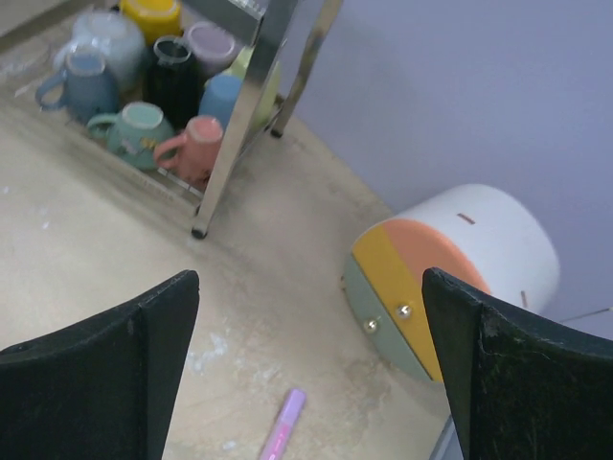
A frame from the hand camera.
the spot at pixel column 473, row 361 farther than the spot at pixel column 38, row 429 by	3.8 cm
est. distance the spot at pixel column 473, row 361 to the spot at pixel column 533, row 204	56.7 cm
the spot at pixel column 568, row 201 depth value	54.6 cm
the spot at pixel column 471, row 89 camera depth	53.9 cm
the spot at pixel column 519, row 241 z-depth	46.4 cm
